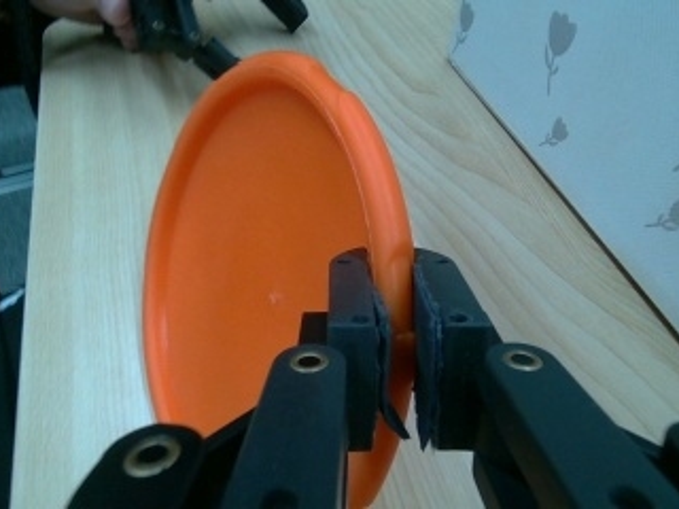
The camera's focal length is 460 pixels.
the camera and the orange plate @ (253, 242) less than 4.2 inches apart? No
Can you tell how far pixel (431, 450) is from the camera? ~7 inches
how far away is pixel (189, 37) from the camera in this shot ~11 inches
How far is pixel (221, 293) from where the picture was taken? ~8 inches
